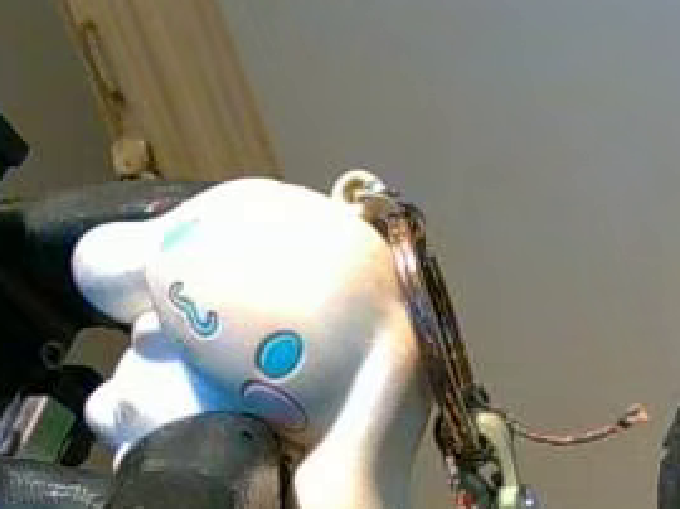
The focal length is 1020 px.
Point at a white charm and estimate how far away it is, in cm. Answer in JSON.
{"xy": [258, 293], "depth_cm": 11.0}
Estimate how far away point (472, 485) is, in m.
0.115
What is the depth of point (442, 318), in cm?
11.7
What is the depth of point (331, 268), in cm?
11.2
